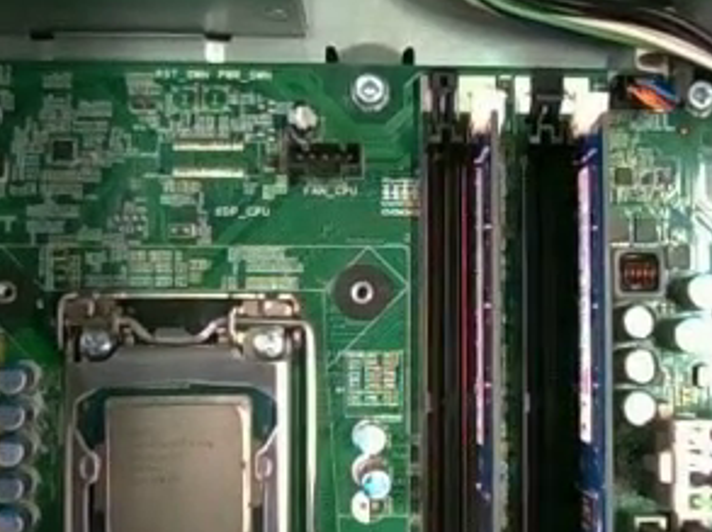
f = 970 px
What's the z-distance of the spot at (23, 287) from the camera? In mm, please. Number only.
211
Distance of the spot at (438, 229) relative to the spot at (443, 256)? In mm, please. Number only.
6
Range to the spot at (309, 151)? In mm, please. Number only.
210
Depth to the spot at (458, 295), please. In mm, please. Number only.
205
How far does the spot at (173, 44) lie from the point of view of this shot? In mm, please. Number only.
222
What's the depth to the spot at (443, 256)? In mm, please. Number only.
207
